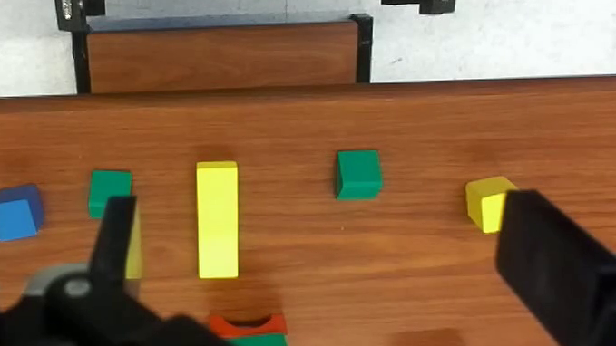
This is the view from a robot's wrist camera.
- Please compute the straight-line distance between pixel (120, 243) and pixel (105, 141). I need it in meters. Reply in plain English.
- Pixel (120, 243) and pixel (105, 141) are 0.367 meters apart.
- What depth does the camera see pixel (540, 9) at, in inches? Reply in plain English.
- The camera sees pixel (540, 9) at a depth of 51.5 inches.
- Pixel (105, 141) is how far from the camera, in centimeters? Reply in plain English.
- Pixel (105, 141) appears at a camera distance of 47.3 centimeters.
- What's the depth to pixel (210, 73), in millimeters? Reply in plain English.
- Pixel (210, 73) has a depth from the camera of 1054 millimeters.
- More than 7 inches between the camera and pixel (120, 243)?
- Nope.
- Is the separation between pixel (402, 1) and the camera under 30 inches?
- Yep.
